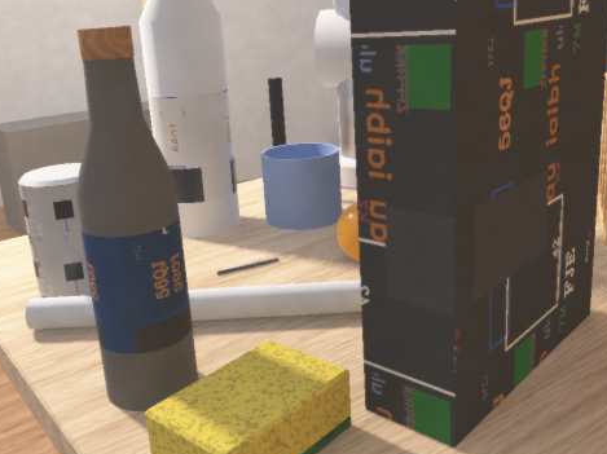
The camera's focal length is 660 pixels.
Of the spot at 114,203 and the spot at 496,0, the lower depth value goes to the spot at 496,0.
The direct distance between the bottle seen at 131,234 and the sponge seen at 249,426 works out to 12.7 cm.
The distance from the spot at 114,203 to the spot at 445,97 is 18.9 cm.
